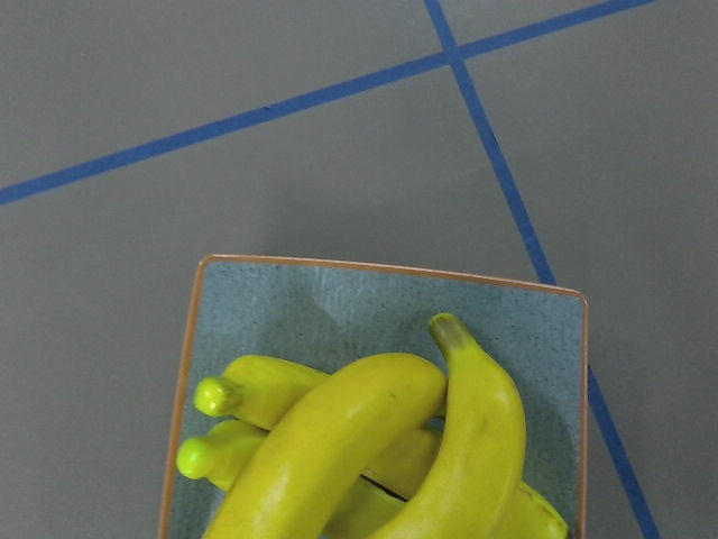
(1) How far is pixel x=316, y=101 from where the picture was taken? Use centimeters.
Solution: ~36.1 cm
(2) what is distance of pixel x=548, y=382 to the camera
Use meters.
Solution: ~0.251 m
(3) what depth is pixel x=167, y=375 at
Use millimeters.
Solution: ~326 mm
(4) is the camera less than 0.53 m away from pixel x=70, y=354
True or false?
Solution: True
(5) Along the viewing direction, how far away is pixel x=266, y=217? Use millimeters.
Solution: ~347 mm
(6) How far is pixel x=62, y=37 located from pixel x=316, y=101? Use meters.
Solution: ~0.183 m
